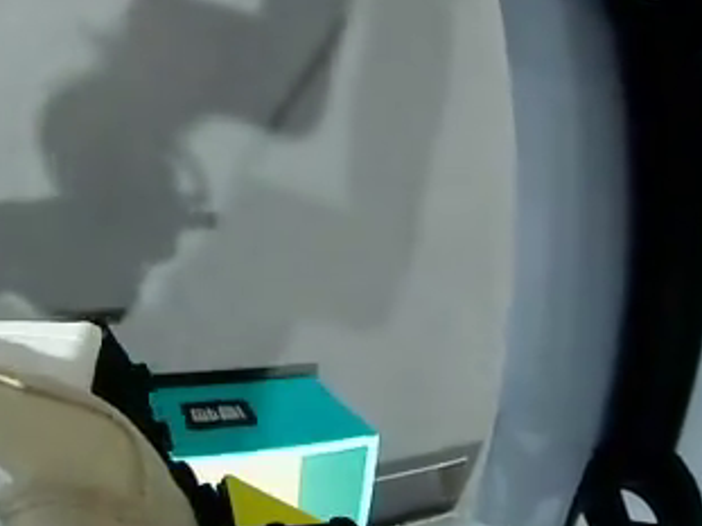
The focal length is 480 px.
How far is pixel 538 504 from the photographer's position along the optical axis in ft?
6.45

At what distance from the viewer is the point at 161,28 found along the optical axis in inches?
14.57

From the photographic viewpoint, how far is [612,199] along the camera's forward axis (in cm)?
192.3

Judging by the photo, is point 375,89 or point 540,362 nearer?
point 375,89

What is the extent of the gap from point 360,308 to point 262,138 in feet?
0.63

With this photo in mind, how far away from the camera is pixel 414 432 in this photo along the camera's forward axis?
541 millimetres

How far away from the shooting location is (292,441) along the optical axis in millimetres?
321

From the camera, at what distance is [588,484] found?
7.073ft

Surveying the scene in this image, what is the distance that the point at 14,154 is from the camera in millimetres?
324

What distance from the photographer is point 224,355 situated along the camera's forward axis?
1.401 ft

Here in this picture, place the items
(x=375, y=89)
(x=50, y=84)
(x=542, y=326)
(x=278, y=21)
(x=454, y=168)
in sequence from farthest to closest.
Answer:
(x=542, y=326) → (x=454, y=168) → (x=375, y=89) → (x=278, y=21) → (x=50, y=84)

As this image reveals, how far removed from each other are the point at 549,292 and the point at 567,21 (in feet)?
3.78

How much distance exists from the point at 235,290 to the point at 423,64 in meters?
0.32

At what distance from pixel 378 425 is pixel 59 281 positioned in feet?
1.20

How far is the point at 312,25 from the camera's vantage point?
1.422 ft

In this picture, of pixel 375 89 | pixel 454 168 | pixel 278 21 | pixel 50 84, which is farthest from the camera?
pixel 454 168

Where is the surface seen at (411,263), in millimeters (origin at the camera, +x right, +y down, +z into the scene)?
(66, -1, 509)

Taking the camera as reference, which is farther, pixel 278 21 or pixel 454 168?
pixel 454 168

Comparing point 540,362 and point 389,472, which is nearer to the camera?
point 389,472

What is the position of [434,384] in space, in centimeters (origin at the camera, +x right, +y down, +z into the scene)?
(10.2, 13.8, 54.4)

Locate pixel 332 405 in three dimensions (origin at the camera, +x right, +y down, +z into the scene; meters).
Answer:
(-0.012, 0.120, 0.398)

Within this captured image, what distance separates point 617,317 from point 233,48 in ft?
7.16

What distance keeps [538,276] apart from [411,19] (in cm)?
143.0
